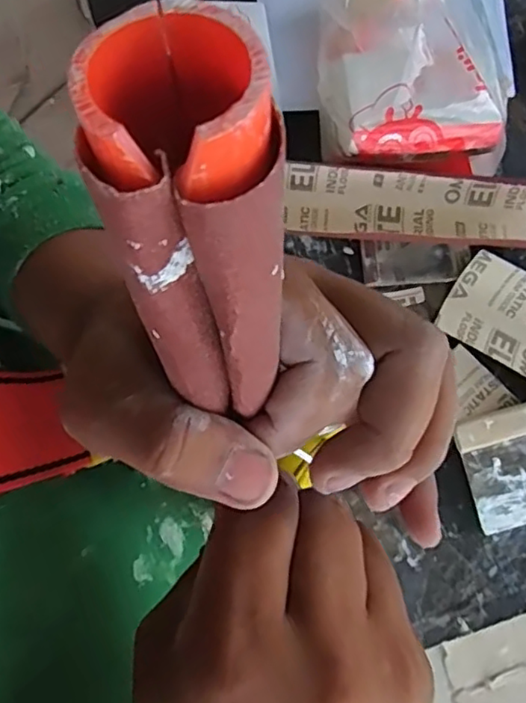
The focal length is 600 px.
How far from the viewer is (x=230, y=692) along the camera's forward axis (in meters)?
0.167

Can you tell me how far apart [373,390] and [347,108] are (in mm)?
501

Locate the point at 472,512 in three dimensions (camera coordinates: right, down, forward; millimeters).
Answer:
(221, 164, 662)

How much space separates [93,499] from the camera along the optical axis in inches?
11.01

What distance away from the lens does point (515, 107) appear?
2.268ft

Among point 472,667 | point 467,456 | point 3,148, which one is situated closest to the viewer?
point 3,148

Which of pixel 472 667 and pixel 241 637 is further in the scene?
pixel 472 667

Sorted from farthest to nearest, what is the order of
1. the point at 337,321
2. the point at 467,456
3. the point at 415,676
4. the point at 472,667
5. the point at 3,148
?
1. the point at 472,667
2. the point at 467,456
3. the point at 3,148
4. the point at 415,676
5. the point at 337,321

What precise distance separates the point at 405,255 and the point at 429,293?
0.169ft

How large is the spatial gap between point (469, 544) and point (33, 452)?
0.540m

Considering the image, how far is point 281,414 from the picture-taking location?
0.545 feet

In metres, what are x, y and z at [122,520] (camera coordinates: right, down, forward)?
(-0.065, 0.075, 0.290)

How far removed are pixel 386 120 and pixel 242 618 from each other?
0.510 meters

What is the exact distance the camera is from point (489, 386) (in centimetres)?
66.8

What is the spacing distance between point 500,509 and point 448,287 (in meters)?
0.238

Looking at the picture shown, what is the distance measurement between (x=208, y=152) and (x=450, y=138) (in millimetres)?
587

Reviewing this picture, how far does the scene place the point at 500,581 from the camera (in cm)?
65.5

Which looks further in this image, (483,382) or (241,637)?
(483,382)

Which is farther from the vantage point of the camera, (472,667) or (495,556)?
(472,667)

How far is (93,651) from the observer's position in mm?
253

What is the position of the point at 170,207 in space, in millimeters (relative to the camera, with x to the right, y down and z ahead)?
(-13, -20, 81)

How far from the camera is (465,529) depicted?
0.662m

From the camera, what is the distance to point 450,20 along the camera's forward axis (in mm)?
592
